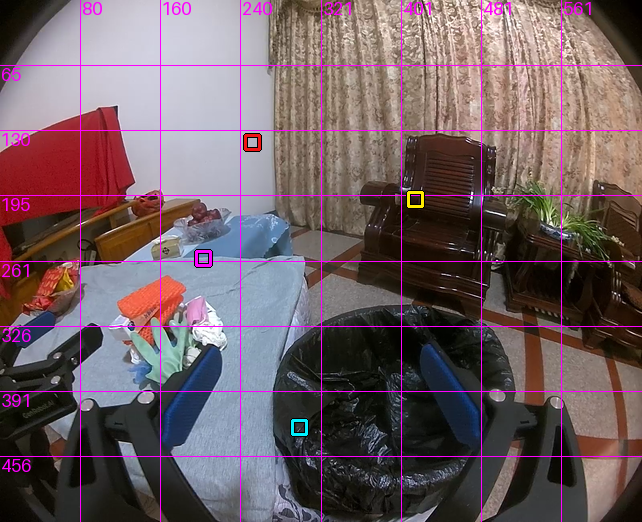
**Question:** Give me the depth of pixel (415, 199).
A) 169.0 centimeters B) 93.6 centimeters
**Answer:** A

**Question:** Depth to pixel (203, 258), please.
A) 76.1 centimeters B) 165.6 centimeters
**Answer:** A

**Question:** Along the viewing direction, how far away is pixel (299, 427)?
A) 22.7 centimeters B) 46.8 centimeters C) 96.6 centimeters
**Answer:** A

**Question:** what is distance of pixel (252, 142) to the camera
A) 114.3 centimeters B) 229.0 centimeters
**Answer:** B

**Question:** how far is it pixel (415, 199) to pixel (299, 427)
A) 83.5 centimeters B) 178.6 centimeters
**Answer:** B

